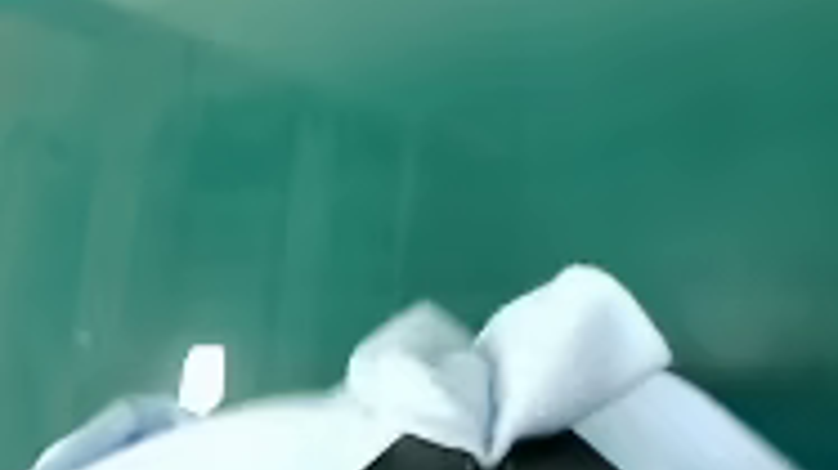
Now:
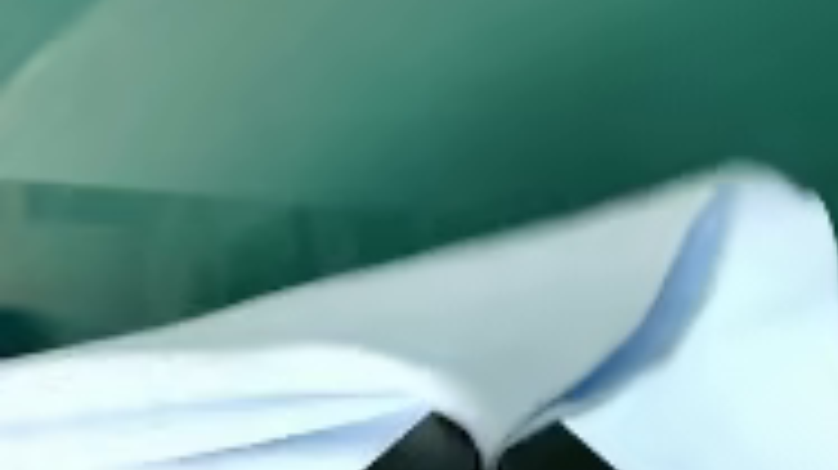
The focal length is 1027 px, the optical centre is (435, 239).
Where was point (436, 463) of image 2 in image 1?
on the gripper
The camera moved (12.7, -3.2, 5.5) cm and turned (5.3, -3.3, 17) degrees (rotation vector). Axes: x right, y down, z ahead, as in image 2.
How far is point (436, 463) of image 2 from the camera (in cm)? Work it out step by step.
Match in image 1: it moves with the camera, so can't triangulate
Depth ~ 15.5 cm
